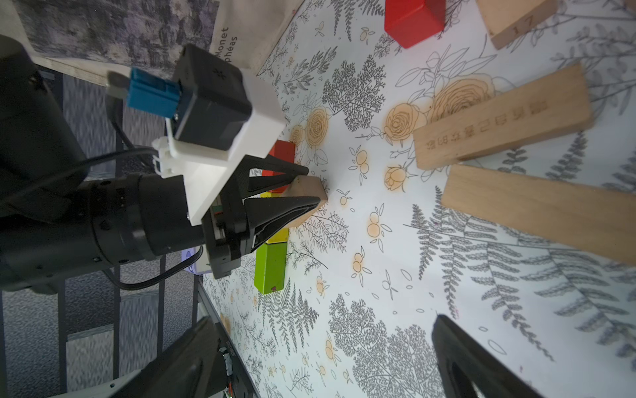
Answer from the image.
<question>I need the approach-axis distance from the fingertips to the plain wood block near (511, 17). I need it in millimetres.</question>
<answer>75</answer>
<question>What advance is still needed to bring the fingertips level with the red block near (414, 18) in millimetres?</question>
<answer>112</answer>
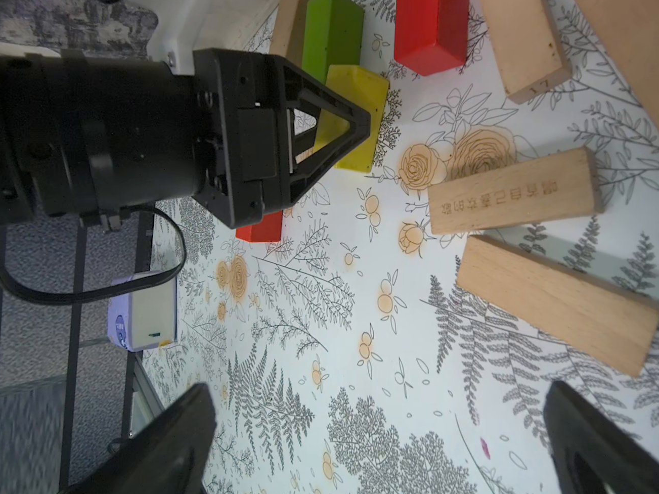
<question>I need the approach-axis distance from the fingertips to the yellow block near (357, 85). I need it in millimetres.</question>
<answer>159</answer>
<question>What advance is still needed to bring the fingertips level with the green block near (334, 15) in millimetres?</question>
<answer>194</answer>
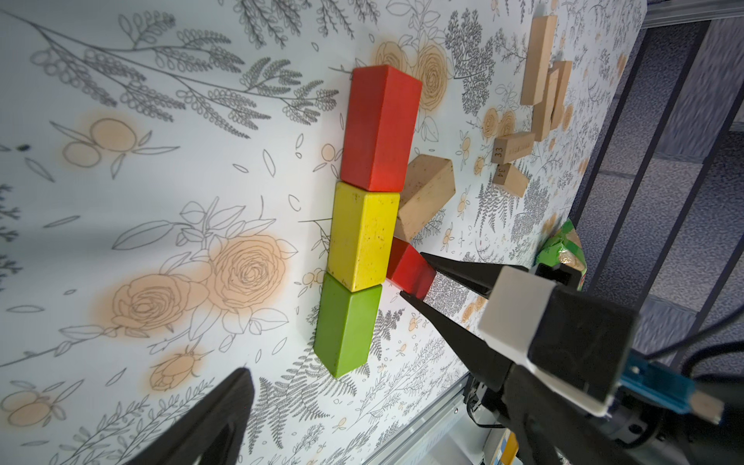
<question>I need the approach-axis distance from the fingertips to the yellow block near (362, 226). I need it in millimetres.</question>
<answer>72</answer>
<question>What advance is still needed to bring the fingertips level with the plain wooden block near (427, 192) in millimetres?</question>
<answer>111</answer>
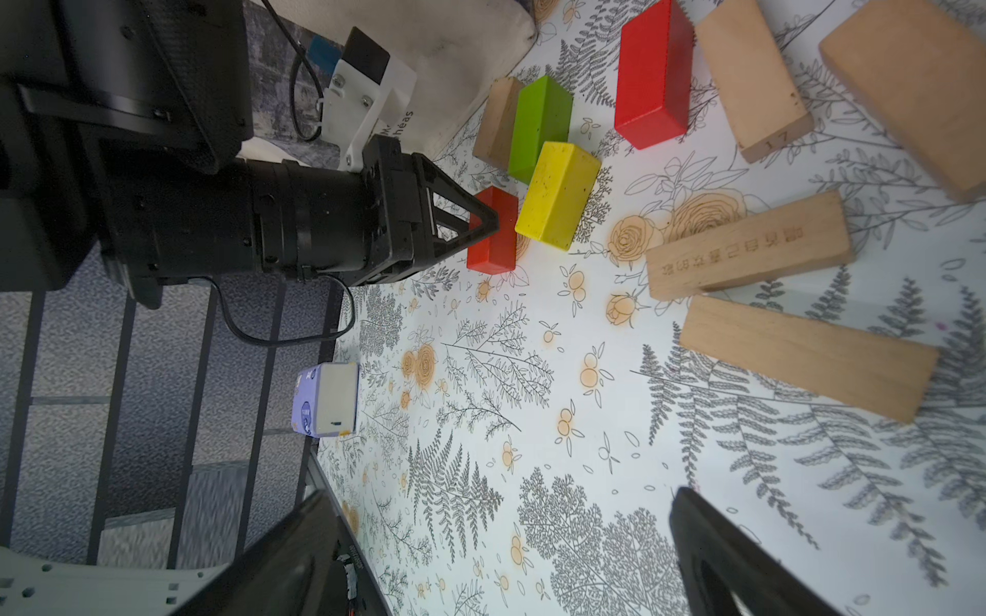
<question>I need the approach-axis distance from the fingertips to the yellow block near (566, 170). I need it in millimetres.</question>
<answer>167</answer>
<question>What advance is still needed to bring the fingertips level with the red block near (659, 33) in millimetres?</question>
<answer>154</answer>
